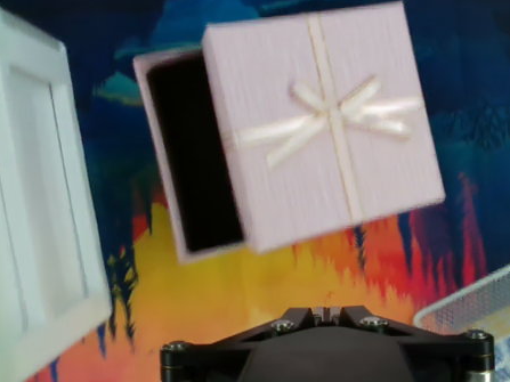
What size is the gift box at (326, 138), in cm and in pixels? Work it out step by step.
Physical size ≈ 15.3 cm
Edges: (299, 15), (346, 227)
Size in pixels = √((346 - 299)² + (227 - 15)²) = 217 px
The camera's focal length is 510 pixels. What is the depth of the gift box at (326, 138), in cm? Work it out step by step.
Distance from the camera = focal length · physical size / size in pixels = 510 · 15.3 / 217 = 36.0 cm
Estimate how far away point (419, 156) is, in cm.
38.9
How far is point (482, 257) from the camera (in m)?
0.45
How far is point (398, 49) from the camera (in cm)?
38.7
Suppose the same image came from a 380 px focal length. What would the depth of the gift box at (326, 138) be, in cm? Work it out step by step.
Distance from the camera = focal length · physical size / size in pixels = 380 · 15.3 / 217 = 26.8 cm
